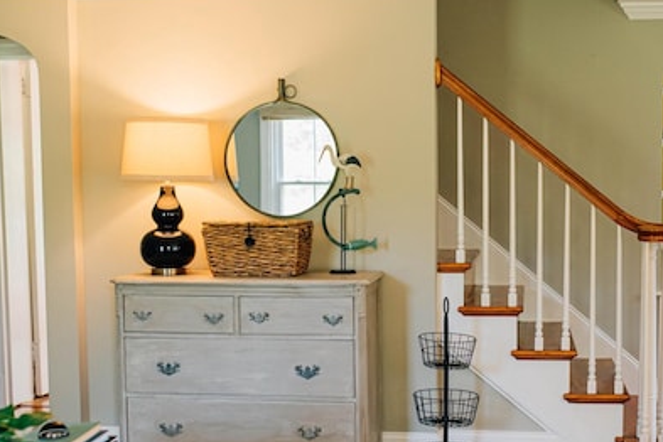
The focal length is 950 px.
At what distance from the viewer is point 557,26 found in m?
5.18

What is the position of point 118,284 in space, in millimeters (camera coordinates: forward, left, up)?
(4046, 886, -266)

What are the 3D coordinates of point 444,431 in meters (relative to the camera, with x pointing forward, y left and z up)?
(4.05, -0.49, -0.91)

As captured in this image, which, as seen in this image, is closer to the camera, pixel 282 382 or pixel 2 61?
pixel 282 382

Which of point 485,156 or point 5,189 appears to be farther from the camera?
point 5,189

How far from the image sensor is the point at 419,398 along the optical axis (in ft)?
14.0

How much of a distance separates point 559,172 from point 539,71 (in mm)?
1238

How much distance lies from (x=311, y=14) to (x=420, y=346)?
1560mm

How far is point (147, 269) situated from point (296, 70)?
1.14 m

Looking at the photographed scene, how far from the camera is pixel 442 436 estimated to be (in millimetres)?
4263

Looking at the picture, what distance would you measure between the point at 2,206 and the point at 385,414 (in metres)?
2.75

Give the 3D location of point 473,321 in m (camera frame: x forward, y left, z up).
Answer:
(4.27, -0.64, -0.45)

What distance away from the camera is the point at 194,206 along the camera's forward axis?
14.6ft

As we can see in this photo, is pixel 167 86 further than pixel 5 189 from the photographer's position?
No

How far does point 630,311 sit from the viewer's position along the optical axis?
5221 mm

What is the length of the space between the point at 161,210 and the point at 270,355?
843 millimetres

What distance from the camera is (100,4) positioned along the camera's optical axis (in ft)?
14.6

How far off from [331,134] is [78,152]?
3.86ft

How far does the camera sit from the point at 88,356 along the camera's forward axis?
4.55 metres

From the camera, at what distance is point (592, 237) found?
4.25m

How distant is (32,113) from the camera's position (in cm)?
587
